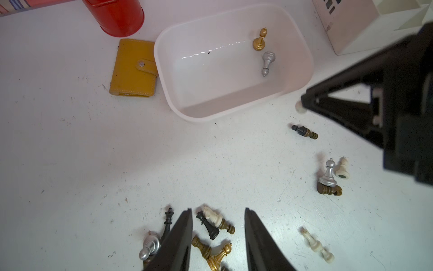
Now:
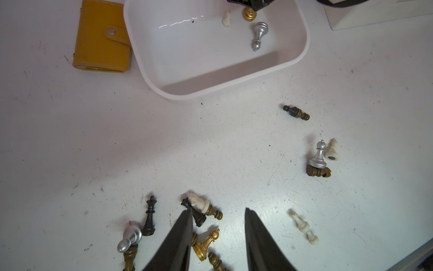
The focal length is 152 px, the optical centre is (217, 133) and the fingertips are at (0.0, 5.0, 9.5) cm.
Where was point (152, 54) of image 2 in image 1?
[174, 81]
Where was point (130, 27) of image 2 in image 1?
[158, 60]
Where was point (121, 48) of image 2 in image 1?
[148, 77]
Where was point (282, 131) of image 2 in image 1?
[291, 149]
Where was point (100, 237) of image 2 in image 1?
[123, 245]
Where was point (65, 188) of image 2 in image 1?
[96, 197]
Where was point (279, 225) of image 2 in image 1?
[291, 243]
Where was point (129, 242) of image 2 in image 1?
[149, 251]
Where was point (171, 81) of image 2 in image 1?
[190, 104]
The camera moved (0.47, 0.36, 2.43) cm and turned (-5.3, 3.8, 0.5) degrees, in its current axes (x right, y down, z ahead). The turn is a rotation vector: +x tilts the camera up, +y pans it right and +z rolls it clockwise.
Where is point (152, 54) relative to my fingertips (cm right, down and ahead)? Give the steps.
Match in image 1: (174, 81)
Lens distortion: small, but non-square pixels can throw off triangulation
Depth by eye ≈ 24.9 cm
Right of the camera ≈ -10.7 cm
Down from the camera ≈ -12.0 cm
From the fingertips = (right, down, depth) − fingertips = (-10.7, -12.0, 24.9) − (0.0, 5.0, 9.5) = (-10.7, -17.0, 15.4) cm
Between the fingers? no
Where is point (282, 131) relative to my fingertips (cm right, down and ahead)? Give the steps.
Match in image 1: (291, 149)
Lens distortion: small
Without the rotation = (291, 149) rotated by (5.3, -3.8, -0.5) degrees = (279, 134)
Disparity in x = 279 − 282 = -3 px, too small to triangulate
Depth by eye ≈ 26.6 cm
Right of the camera ≈ 11.4 cm
Down from the camera ≈ -0.2 cm
From the fingertips = (right, down, depth) − fingertips = (11.4, -0.2, 26.6) − (0.0, 5.0, 9.5) = (11.4, -5.2, 17.1) cm
Between the fingers? no
